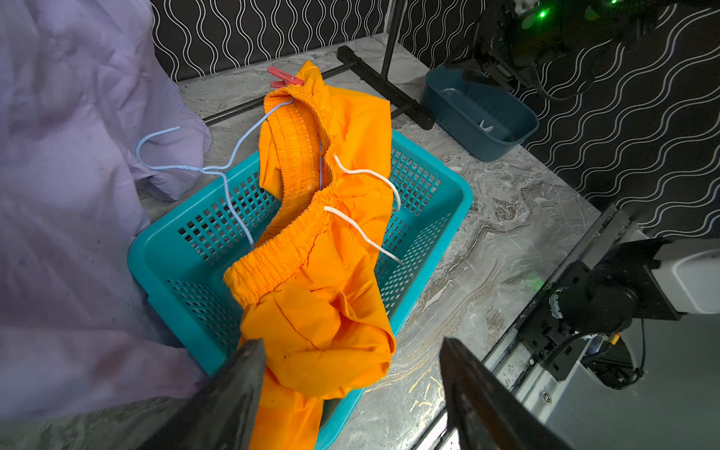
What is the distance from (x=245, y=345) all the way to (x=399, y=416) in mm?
294

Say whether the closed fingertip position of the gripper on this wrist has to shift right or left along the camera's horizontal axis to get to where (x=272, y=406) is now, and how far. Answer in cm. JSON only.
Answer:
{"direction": "left", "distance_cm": 6.2}

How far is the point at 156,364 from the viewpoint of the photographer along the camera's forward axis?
180 mm

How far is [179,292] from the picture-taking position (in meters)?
0.255

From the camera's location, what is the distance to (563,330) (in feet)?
1.216

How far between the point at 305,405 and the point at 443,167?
0.320 meters

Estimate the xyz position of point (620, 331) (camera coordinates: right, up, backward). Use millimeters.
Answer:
(326, -135, -310)

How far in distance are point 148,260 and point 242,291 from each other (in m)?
0.115

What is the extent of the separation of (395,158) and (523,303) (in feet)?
0.979

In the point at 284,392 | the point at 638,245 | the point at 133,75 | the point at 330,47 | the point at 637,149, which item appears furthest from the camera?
the point at 330,47

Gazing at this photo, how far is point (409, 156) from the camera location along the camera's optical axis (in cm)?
39.3

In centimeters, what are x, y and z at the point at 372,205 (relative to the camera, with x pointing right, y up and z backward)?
(2.4, 1.1, -34.1)

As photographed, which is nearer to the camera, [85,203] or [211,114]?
[85,203]

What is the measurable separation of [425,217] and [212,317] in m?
0.317

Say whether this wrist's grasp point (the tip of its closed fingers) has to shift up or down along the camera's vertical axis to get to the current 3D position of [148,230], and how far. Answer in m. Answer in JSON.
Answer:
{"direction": "up", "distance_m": 0.035}

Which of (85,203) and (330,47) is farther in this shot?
(330,47)

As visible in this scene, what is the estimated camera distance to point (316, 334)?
0.683ft

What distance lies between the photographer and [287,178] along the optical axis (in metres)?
0.336

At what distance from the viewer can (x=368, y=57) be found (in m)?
0.699

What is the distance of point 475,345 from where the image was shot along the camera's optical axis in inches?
14.12

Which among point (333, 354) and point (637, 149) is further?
point (637, 149)

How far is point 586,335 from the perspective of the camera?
0.368 m

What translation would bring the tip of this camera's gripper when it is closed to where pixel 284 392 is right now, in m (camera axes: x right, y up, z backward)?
(-0.055, -0.077, -0.096)

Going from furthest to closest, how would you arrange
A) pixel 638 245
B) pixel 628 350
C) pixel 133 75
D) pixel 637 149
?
1. pixel 637 149
2. pixel 628 350
3. pixel 638 245
4. pixel 133 75

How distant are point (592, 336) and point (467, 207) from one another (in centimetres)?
26.9

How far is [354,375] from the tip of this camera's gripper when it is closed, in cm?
11.7

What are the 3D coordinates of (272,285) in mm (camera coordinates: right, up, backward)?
(-74, -59, -223)
